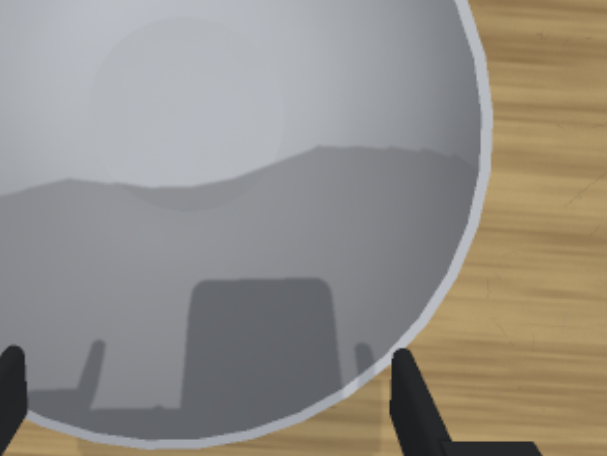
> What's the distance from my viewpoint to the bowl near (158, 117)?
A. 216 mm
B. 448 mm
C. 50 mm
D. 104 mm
A.
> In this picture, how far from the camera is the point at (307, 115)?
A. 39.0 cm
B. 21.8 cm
B.
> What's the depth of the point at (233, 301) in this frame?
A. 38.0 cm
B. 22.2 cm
B.
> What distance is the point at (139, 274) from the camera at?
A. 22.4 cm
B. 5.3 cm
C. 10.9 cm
A.
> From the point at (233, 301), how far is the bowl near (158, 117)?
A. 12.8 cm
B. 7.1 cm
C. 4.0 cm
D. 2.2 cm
B.
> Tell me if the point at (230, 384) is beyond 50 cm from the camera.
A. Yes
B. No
B.
